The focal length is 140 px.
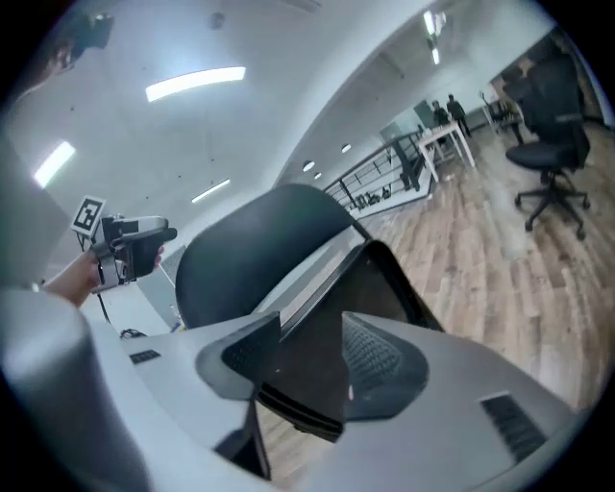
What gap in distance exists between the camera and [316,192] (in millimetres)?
340
